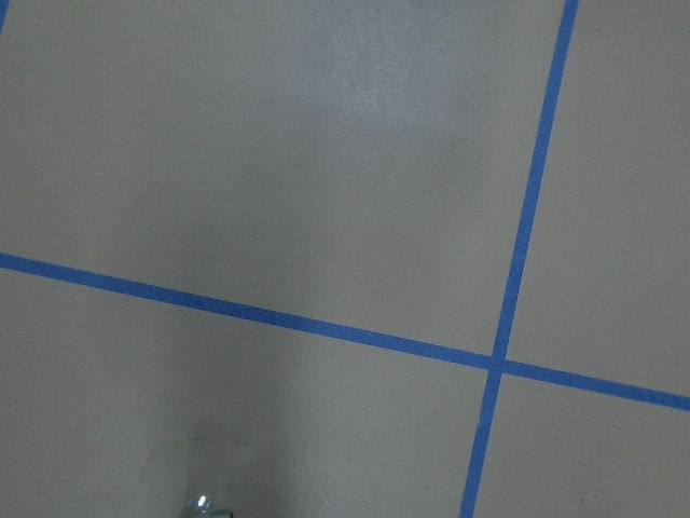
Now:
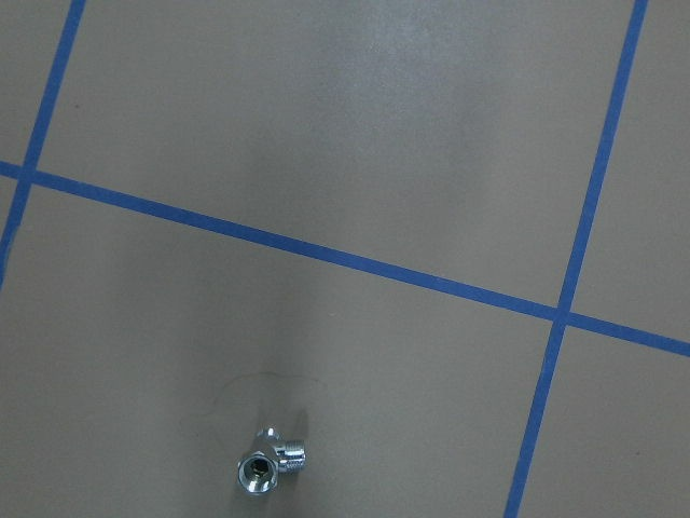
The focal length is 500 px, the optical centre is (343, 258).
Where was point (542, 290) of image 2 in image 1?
[477, 339]
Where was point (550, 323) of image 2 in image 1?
[486, 372]
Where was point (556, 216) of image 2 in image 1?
[487, 263]
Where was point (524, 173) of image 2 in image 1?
[453, 220]
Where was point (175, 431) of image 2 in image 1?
[102, 505]
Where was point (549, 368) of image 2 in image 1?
[487, 418]
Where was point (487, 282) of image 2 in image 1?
[420, 333]
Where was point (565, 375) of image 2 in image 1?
[503, 424]
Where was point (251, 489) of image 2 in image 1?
out of view
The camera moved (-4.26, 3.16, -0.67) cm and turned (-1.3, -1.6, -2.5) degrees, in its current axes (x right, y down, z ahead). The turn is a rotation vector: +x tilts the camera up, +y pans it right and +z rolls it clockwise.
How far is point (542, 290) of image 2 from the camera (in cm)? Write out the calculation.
In image 1: (477, 339)
Lens distortion: small
With the camera's turn undone = (477, 339) rotated by (1.3, 1.6, 2.5) degrees = (488, 334)
Shift in x = 488 − 542 = -54 px
Pixels from centre = 488 − 343 = 145 px
Depth = (focal length × move right − pixels from centre × move ahead) / shift = (500 × (-4.26) − 145 × (-0.67)) / (-54) = (-2130 − (-97.15)) / (-54) = -2032.85 / (-54) = 37.6 cm
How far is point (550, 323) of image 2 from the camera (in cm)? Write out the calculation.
In image 1: (486, 372)
Lens distortion: small
With the camera's turn undone = (486, 372) rotated by (1.3, 1.6, 2.5) degrees = (496, 367)
Shift in x = 496 − 550 = -54 px
Pixels from centre = 496 − 343 = 153 px
Depth = (focal length × move right − pixels from centre × move ahead) / shift = (500 × (-4.26) − 153 × (-0.67)) / (-54) = (-2130 − (-102.51)) / (-54) = -2027.49 / (-54) = 37.5 cm
